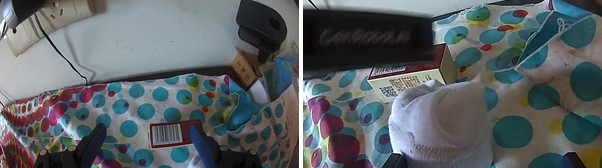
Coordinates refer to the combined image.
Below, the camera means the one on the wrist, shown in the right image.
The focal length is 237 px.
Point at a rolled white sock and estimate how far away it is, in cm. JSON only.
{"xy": [442, 136], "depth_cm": 10.6}
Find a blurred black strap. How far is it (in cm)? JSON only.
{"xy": [330, 41], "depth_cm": 5.7}
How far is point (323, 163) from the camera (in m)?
0.152
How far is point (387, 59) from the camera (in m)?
0.076
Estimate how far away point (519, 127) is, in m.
0.140
